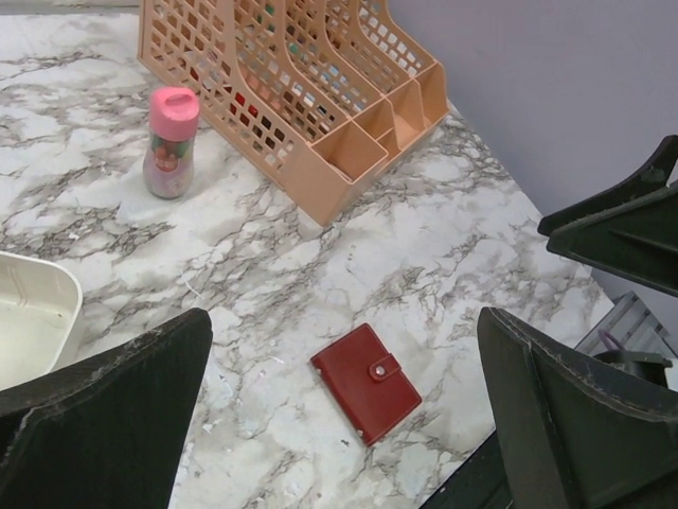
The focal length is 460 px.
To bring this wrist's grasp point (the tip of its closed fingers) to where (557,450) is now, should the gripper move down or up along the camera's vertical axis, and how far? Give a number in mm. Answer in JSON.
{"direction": "down", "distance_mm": 18}

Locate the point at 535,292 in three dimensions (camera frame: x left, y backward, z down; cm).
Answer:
(-29.0, -65.6, 5.5)

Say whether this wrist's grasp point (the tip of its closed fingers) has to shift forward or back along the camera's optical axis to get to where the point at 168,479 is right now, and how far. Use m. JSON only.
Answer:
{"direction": "back", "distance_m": 0.032}

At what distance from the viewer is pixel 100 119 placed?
0.530m

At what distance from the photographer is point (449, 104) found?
81.7 cm

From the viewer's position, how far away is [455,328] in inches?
22.37

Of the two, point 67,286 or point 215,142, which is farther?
point 215,142

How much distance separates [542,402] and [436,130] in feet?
2.350

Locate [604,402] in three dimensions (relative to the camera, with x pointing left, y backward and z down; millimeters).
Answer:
(-43, -71, 24)

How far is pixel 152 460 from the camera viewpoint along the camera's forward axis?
0.108 metres

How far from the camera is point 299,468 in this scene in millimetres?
421

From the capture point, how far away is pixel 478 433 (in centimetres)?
50.6

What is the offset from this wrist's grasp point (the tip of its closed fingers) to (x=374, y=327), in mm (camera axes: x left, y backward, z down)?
(-39, -377, 63)

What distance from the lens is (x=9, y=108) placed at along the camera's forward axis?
0.495 metres

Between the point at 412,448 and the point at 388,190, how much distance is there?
0.341 meters

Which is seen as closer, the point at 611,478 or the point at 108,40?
the point at 611,478

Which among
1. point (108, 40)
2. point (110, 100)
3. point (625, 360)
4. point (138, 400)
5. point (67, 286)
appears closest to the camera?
point (138, 400)

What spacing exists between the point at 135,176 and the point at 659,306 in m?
0.794

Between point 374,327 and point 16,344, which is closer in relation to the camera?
point 16,344

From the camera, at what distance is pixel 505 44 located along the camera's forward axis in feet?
2.467

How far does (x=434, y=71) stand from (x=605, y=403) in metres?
0.702

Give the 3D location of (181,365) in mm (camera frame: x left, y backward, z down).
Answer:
(42, -126, 30)

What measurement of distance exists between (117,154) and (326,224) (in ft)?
0.802

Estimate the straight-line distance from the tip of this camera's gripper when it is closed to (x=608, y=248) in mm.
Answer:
196

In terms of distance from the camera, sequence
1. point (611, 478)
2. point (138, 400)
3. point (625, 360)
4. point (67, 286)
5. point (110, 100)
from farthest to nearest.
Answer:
point (110, 100) → point (625, 360) → point (67, 286) → point (138, 400) → point (611, 478)

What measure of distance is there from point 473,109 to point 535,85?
13.0 centimetres

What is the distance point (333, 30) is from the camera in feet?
2.328
